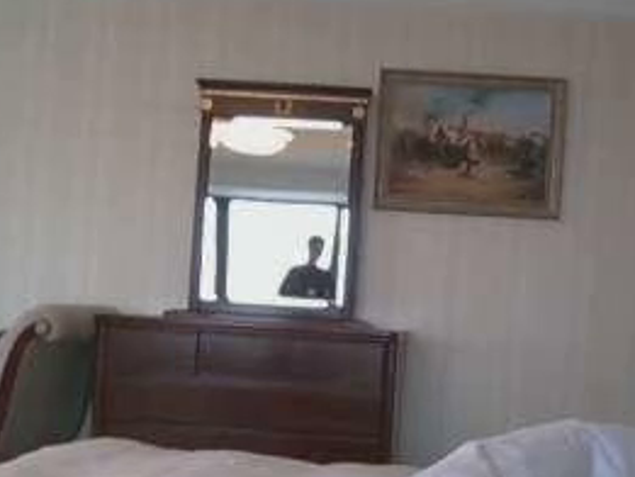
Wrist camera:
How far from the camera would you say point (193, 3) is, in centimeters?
436.5 cm

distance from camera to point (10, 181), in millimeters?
4436 mm

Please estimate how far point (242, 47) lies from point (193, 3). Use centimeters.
28.6 cm

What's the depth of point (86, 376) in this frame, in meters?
4.097 m

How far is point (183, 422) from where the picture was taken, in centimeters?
373.1 cm

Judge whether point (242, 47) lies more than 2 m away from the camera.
yes

